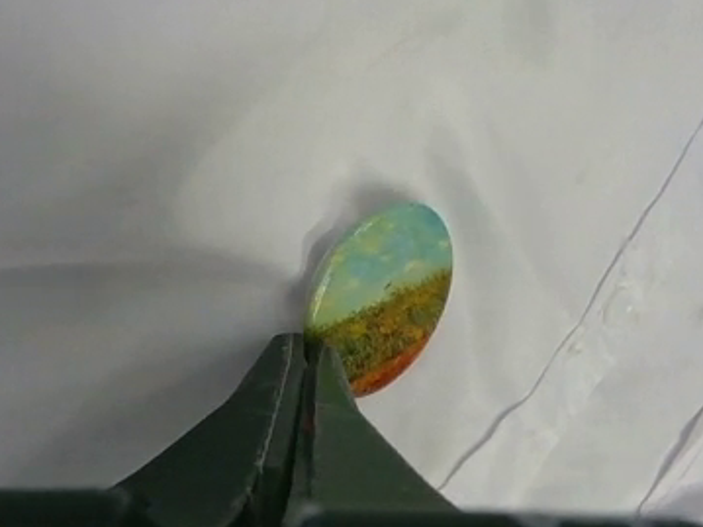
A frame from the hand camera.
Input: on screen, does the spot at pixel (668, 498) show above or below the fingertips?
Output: below
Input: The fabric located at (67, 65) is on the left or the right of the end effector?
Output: left
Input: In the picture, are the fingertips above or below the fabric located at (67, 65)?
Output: below
